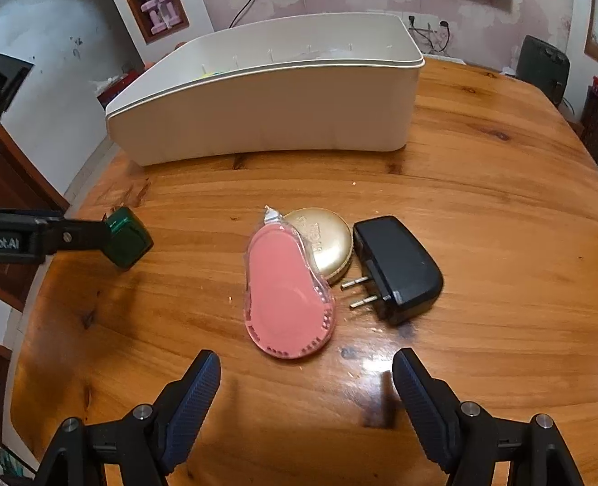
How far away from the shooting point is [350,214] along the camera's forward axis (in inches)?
7.18

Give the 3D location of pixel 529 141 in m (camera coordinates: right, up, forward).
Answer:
(0.239, 0.118, 0.207)

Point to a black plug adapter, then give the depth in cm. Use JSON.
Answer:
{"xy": [396, 267], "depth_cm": 12.9}

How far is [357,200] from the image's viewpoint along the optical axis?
18.9cm

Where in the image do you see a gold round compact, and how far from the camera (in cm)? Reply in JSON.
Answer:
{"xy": [320, 242], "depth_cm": 15.3}

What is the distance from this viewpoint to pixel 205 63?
0.359m

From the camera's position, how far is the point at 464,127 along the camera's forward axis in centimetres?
22.4

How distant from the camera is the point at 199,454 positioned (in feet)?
0.366

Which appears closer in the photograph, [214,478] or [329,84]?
[214,478]

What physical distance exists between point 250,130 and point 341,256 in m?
0.134

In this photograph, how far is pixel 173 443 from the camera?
0.185 feet

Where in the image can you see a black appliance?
(546, 70)

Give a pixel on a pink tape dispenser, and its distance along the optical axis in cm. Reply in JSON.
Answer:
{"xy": [288, 292], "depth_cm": 12.7}

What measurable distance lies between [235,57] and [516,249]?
1.396 ft

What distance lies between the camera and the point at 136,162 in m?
0.261

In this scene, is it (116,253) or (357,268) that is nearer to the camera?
(357,268)

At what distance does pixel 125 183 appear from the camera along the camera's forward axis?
0.881 ft

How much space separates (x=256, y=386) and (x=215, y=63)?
441 millimetres

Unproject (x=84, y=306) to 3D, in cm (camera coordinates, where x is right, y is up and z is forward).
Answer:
(-18.6, -4.7, 18.4)

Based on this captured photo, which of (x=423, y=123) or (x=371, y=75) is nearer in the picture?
(x=371, y=75)

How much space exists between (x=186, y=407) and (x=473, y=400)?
0.132 metres
